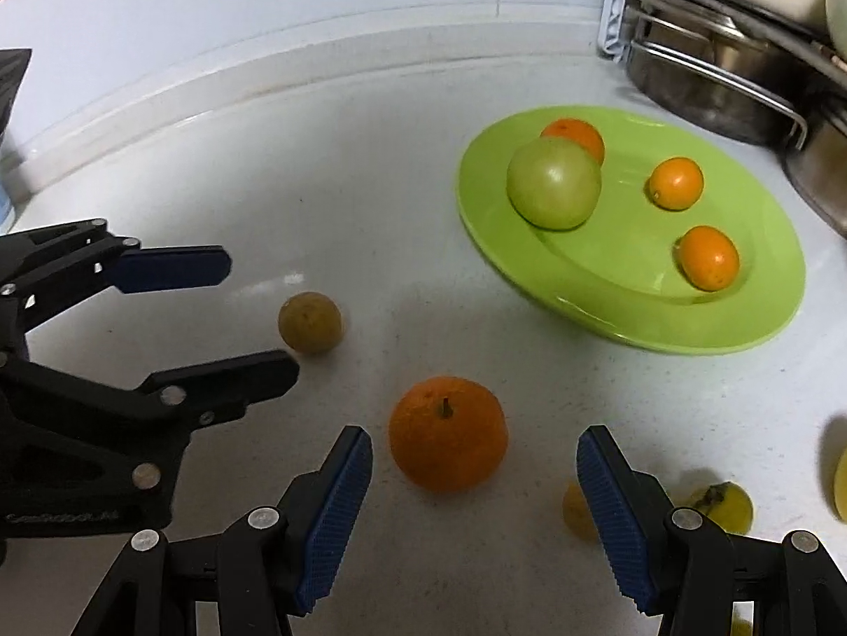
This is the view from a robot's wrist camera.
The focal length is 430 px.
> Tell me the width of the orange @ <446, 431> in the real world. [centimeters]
3.9 cm
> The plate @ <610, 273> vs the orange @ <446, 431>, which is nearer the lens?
the orange
